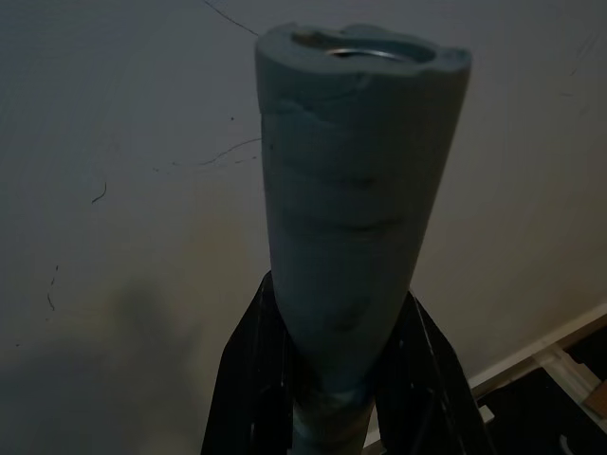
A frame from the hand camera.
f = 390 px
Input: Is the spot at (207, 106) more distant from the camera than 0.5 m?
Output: Nope.
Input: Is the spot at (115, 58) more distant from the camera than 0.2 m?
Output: Nope.
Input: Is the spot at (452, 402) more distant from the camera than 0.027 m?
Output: Yep.
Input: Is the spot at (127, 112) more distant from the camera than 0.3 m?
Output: Nope.
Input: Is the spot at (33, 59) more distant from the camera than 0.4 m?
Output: Nope.
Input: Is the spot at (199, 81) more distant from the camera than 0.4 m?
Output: Nope.
